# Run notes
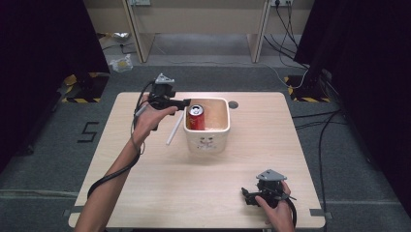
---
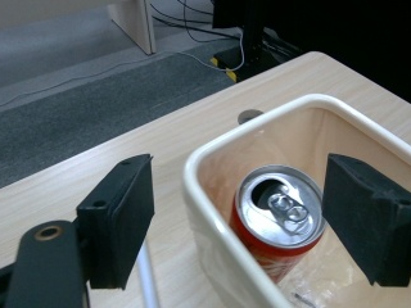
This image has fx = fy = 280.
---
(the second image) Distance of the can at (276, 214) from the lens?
158 millimetres.
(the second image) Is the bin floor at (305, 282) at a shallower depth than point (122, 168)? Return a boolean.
False
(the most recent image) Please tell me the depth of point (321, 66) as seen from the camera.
518 millimetres.
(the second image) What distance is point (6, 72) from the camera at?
1573 millimetres.
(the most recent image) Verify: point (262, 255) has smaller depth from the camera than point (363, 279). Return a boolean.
True
